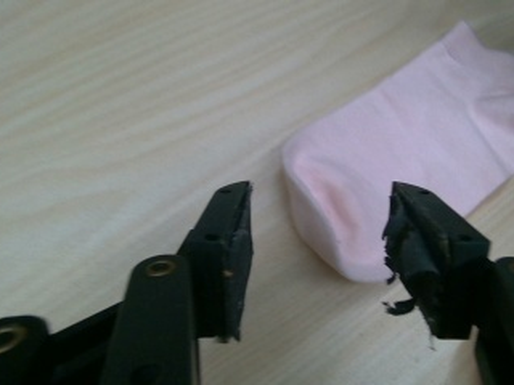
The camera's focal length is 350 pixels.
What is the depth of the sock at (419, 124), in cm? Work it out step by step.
Real size ~ 8.2 cm
Endpoints: (386, 78), (477, 204)
Size in the image = sqrt((477 - 386)**2 + (204 - 78)**2) = 155 px
Distance = focal length * real size / size in the image = 350 * 8.2 / 155 = 18.5 cm
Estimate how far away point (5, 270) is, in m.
0.13
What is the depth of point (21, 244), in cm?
13.8
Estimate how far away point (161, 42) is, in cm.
18.1
